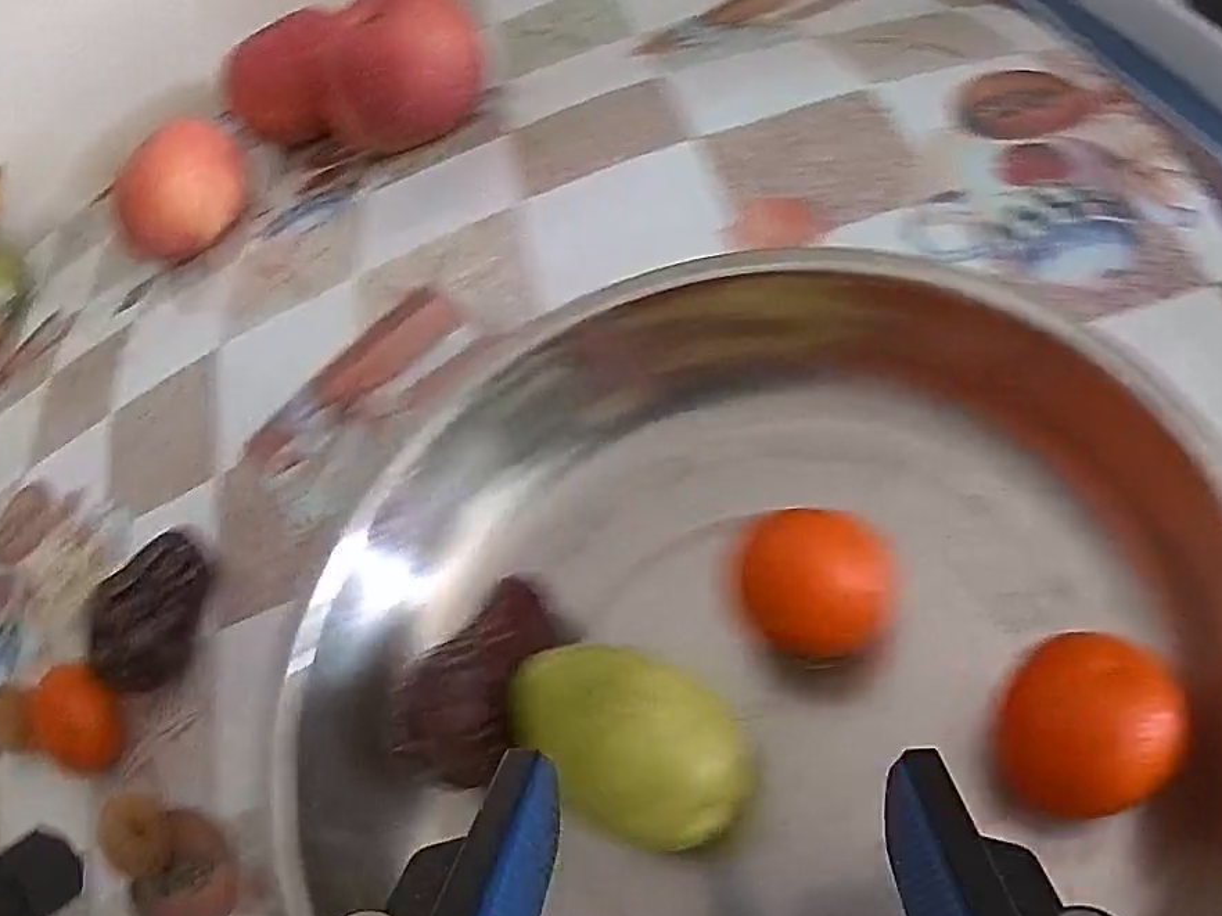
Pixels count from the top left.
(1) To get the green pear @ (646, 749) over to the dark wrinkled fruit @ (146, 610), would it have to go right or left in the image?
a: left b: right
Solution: a
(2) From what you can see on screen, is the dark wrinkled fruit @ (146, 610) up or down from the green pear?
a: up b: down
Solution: a
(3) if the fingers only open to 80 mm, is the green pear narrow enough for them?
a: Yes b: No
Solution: a
